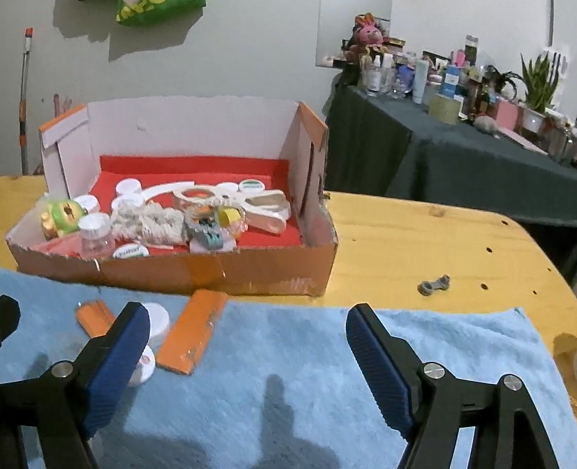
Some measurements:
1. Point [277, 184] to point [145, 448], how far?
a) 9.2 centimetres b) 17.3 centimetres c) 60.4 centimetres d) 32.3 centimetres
d
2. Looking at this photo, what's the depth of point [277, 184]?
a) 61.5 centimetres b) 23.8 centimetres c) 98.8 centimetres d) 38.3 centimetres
d
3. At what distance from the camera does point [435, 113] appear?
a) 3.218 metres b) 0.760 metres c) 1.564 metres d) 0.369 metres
b
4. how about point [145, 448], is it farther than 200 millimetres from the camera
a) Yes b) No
b
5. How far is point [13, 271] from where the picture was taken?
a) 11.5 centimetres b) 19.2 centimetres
b
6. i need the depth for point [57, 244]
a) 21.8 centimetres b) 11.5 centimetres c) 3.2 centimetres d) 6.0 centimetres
a
